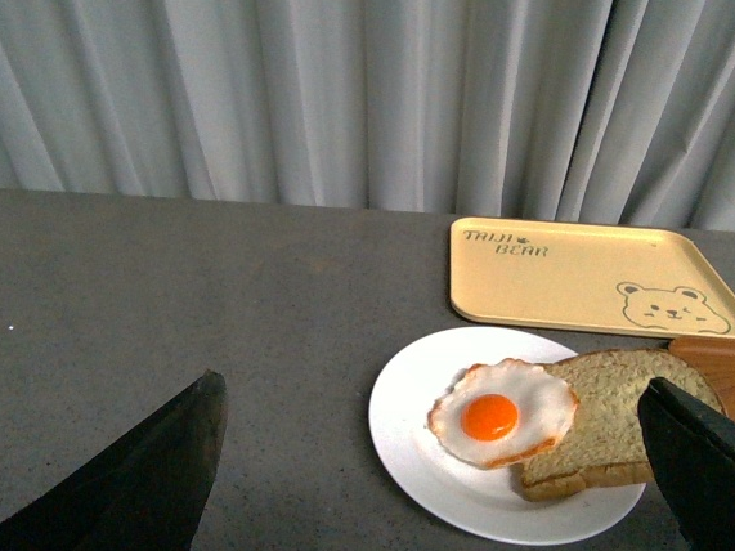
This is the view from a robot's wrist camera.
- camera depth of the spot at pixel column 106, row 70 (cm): 67.8
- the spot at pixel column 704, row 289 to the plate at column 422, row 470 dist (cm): 43.1
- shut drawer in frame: no
